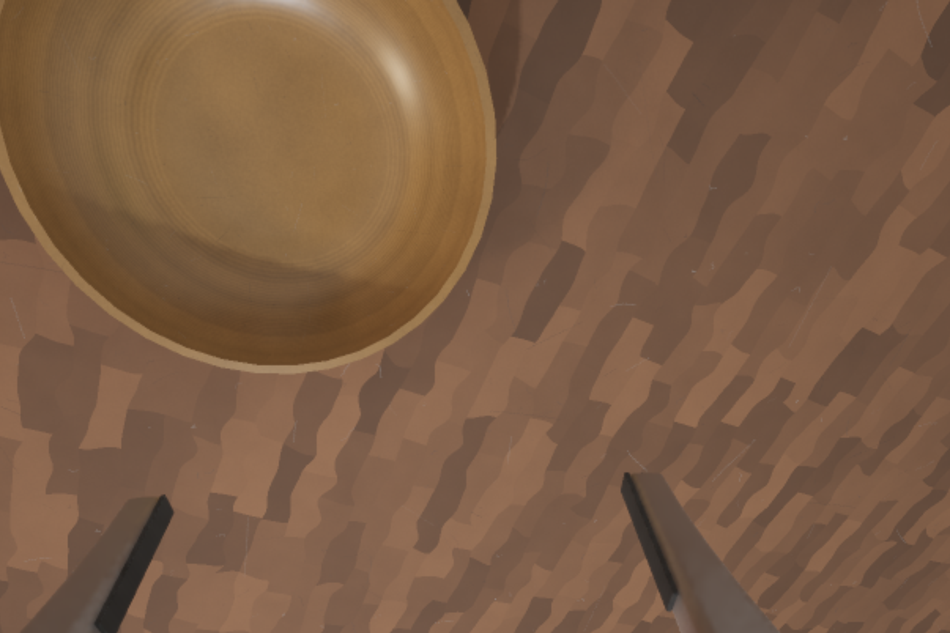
What's the range from the camera to the bowl at x=246, y=164?
A) 0.805 meters
B) 0.171 meters
C) 0.286 meters
D) 0.480 meters

B)

Does the bowl at x=246, y=164 lie left or right of the jaws?
A) left
B) right

A)

Hey, is the hand aimed at the surface at x=101, y=200 to within about 0.05 meters?
A) No
B) Yes

A)

What is the depth gap between the gripper fingertips and the surface at x=101, y=200, along the approach direction only?
A) 0.035 meters
B) 0.094 meters
C) 0.057 meters
D) 0.022 meters

B)

Please estimate the fingertips' distance from the surface at x=558, y=547.
A) 0.198 meters
B) 0.130 meters
C) 0.303 meters

A)

